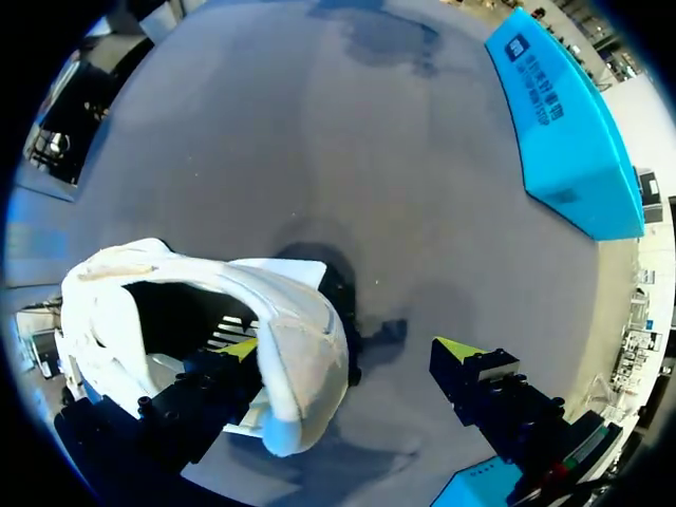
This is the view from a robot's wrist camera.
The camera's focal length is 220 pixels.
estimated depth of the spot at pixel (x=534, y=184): 18.6 centimeters
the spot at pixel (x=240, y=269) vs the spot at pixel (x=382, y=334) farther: The spot at pixel (x=382, y=334)
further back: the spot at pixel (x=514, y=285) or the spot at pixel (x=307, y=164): The spot at pixel (x=514, y=285)
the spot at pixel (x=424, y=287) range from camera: 17.8 centimeters
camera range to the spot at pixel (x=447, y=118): 18.8 centimeters
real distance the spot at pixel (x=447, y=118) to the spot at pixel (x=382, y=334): 22.6 centimeters
